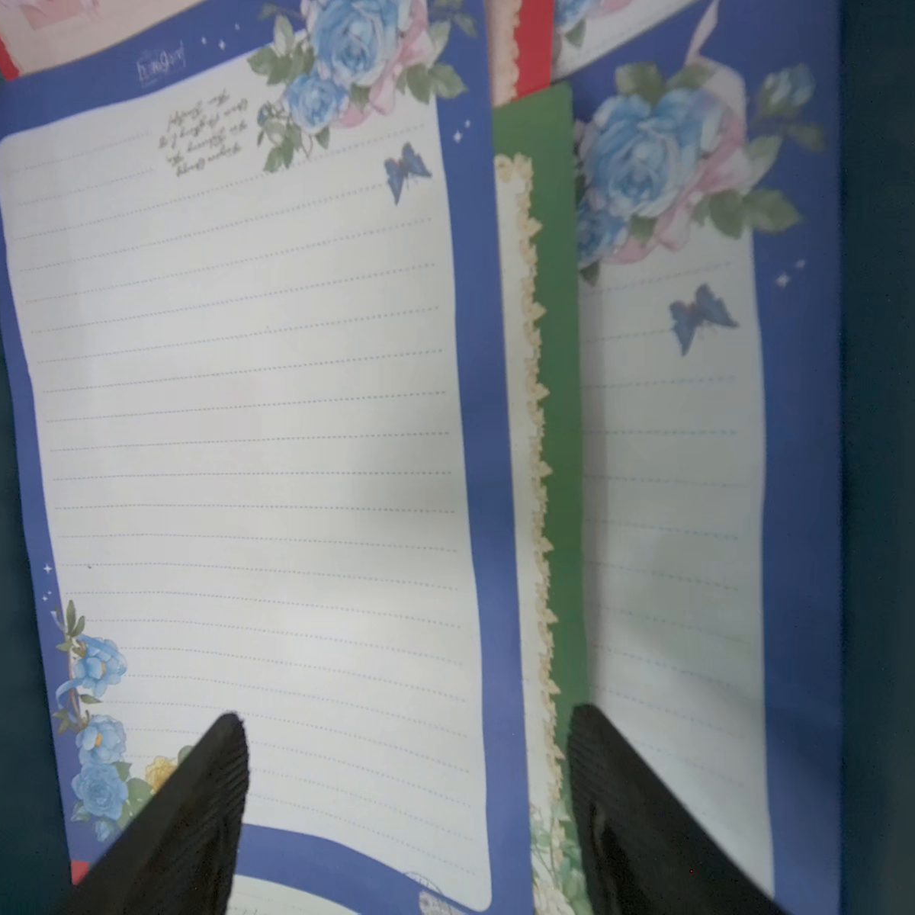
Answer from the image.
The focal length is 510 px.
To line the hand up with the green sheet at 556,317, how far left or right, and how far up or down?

3 cm right, then 6 cm up

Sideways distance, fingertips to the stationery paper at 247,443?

5 cm left

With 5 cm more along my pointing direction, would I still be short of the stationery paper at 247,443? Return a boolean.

true

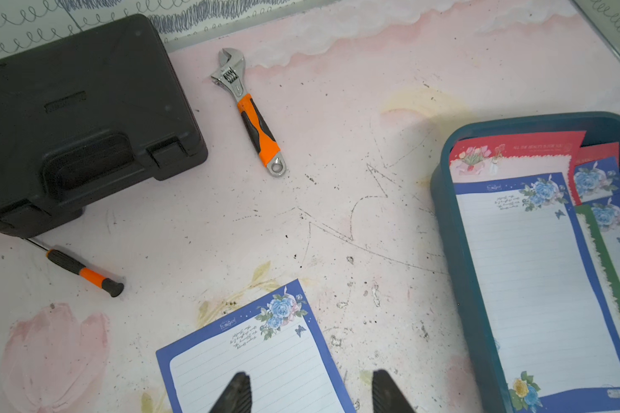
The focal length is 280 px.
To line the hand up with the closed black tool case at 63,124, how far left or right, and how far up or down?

27 cm left, then 5 cm up

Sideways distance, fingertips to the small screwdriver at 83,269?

25 cm left

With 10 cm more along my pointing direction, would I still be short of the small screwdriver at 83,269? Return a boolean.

true

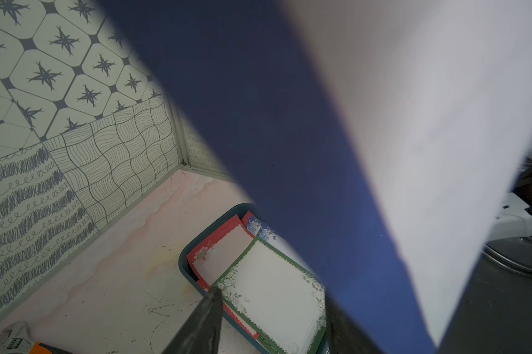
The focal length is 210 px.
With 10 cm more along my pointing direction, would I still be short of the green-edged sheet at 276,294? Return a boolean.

true

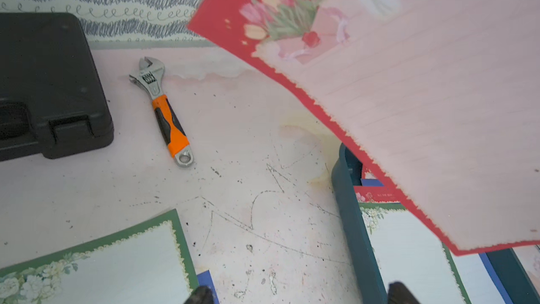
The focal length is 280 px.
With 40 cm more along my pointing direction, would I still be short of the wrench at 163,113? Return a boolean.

false

